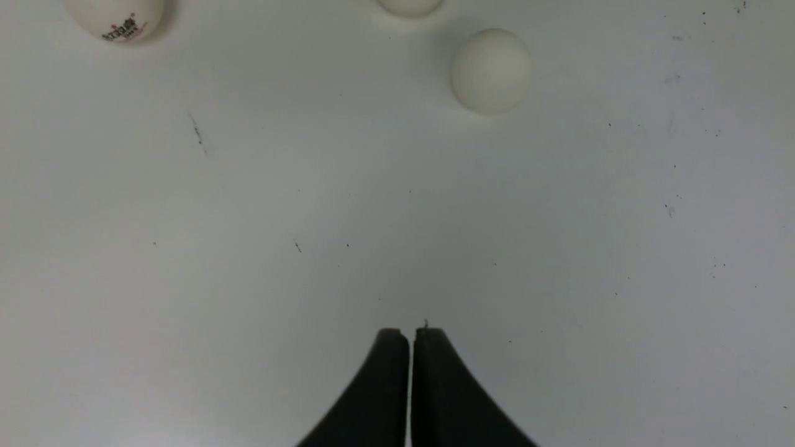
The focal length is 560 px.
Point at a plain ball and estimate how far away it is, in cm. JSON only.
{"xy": [491, 71], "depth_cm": 26.7}
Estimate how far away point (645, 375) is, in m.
0.279
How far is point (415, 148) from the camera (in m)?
0.283
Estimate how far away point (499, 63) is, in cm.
26.6
